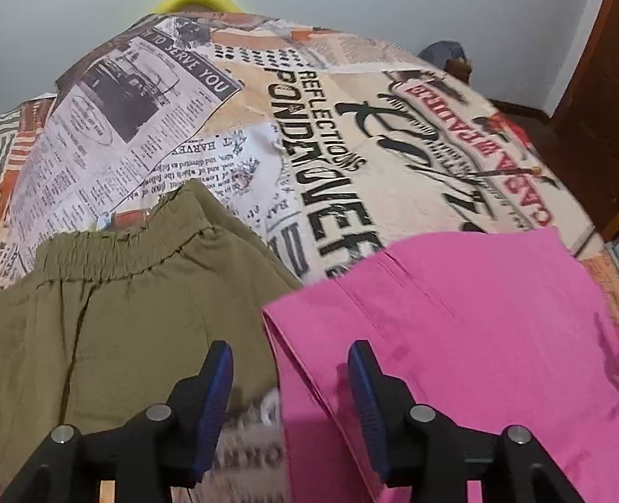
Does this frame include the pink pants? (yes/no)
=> Yes.
